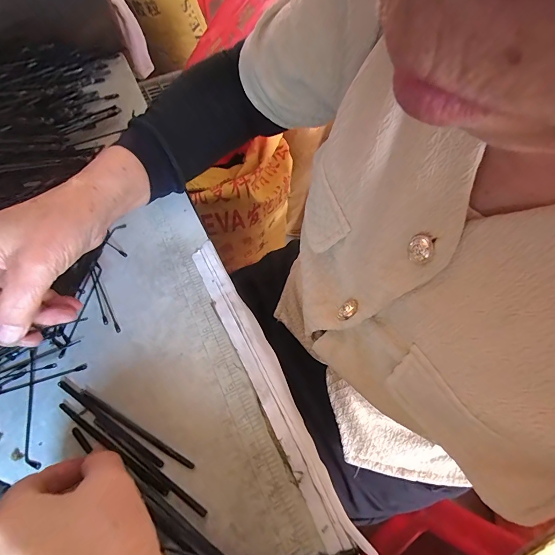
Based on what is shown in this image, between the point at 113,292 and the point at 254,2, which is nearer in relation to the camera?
the point at 113,292

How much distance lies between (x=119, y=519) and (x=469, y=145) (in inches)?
9.35

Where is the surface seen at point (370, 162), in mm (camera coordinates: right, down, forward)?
(57, -71, 202)

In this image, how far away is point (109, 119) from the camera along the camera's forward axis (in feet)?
1.230

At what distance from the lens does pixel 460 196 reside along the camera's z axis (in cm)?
17.0

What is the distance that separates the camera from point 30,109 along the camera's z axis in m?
0.337

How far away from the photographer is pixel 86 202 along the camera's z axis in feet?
0.745

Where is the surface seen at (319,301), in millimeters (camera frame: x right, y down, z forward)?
(33, 19, 262)

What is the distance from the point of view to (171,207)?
327mm

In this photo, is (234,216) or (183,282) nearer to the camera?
(183,282)

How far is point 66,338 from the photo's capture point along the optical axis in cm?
26.2

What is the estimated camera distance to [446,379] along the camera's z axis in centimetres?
17.9

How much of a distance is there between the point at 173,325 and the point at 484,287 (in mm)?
219

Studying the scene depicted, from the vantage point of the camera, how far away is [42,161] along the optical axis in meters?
0.329

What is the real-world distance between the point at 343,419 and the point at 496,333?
20.9 cm

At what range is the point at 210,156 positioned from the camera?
34.4 cm

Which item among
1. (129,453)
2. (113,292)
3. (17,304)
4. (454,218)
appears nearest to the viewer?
(454,218)

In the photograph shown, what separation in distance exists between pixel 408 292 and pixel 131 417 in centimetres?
20.8

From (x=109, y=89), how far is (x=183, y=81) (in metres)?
0.172

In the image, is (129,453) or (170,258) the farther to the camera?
(170,258)

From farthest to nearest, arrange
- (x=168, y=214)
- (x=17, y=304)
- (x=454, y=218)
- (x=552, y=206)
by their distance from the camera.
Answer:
(x=168, y=214) → (x=17, y=304) → (x=454, y=218) → (x=552, y=206)

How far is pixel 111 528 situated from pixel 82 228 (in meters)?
0.173

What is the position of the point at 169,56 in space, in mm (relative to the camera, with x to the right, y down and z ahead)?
(-439, -901, 1345)
